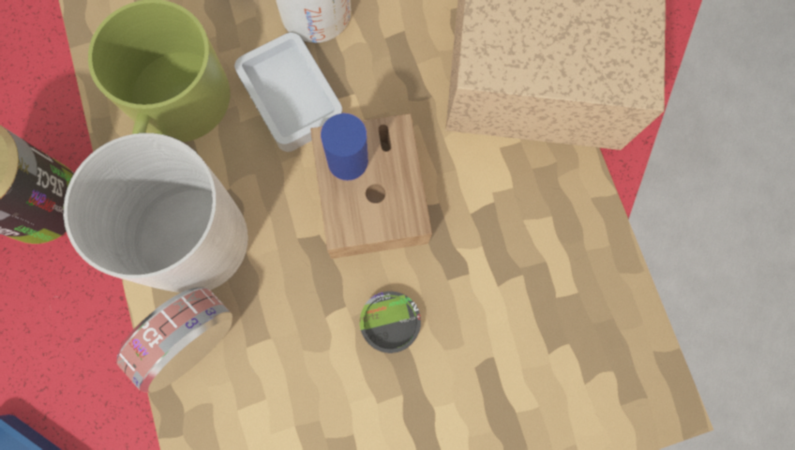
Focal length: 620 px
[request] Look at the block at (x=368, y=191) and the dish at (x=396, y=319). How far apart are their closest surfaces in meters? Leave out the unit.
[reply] 0.04
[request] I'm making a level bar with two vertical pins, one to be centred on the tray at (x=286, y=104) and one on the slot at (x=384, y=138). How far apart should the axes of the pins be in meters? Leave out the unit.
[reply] 0.10
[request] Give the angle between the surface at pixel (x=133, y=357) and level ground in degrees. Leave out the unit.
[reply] 33
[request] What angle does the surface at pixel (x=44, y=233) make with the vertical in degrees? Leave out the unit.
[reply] 0
